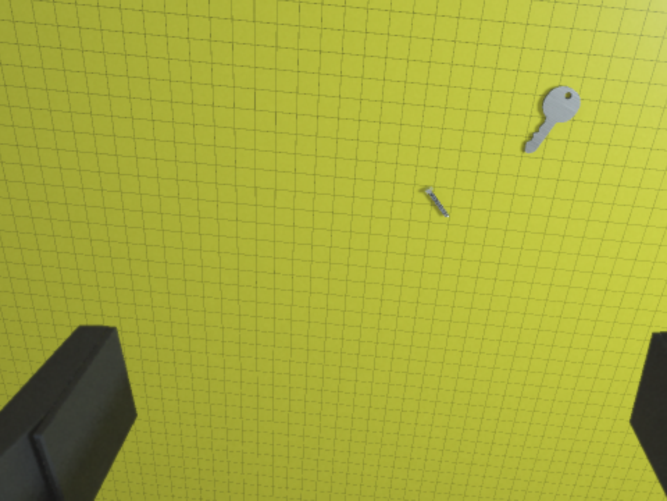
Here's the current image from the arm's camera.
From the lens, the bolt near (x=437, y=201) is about 0.36m away.
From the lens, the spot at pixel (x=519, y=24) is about 0.31m away.
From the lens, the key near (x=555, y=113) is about 0.33m away.
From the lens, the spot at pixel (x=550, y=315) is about 0.39m away.
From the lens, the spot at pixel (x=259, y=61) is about 0.33m away.
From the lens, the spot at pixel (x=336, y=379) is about 0.44m away.
